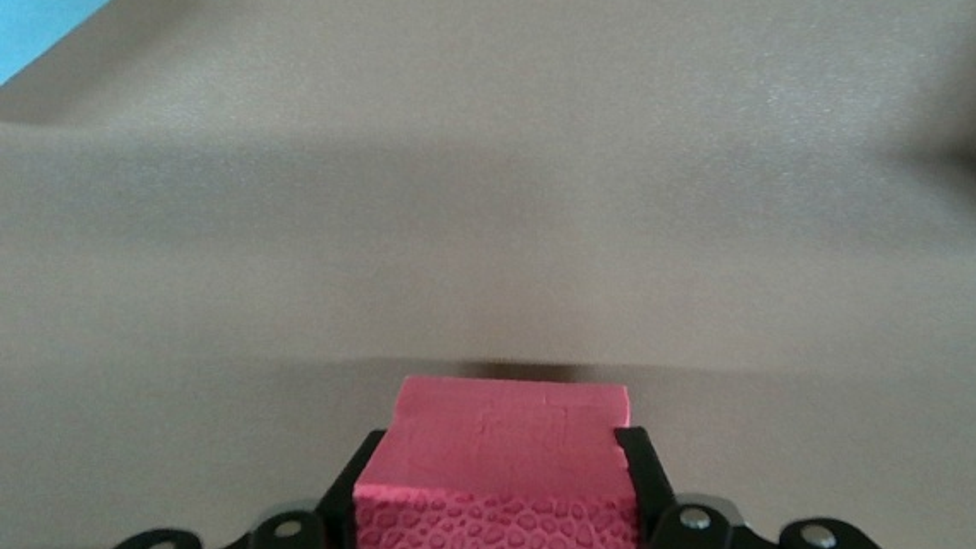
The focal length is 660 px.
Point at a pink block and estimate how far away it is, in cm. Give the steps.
Pixel: (496, 495)
Edge pixels: (356, 501), (634, 501)
Size in the image = 634 - 356 = 278 px
Actual size: about 5.3 cm
Depth = focal length * actual size / size in the image = 660 * 5.3 / 278 = 12.6 cm
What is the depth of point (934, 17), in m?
0.193
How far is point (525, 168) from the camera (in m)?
0.199
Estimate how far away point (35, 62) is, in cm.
19.5
